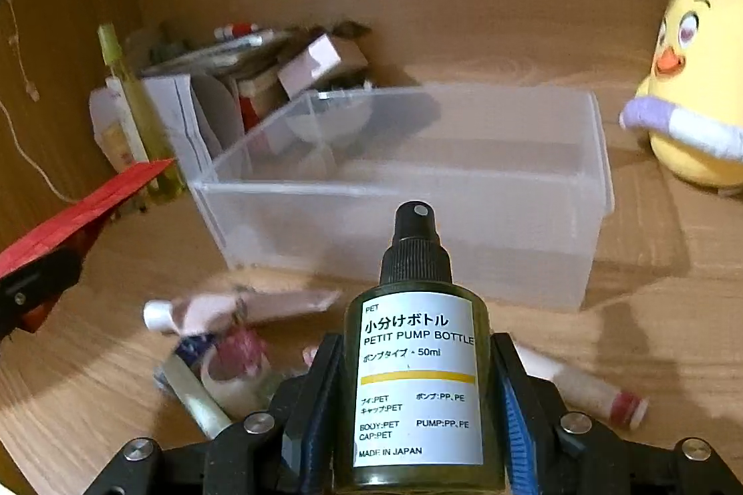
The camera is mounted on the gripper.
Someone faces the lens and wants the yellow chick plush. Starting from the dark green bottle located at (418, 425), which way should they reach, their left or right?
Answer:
left
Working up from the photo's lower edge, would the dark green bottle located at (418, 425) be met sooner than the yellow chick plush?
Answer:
yes
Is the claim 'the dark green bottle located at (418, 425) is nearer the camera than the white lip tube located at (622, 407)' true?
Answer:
yes
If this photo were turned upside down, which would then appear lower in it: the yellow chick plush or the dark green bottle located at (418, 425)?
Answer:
the yellow chick plush
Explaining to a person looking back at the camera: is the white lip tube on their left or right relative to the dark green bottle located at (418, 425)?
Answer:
left
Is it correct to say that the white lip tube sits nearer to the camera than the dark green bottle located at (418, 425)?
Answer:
no
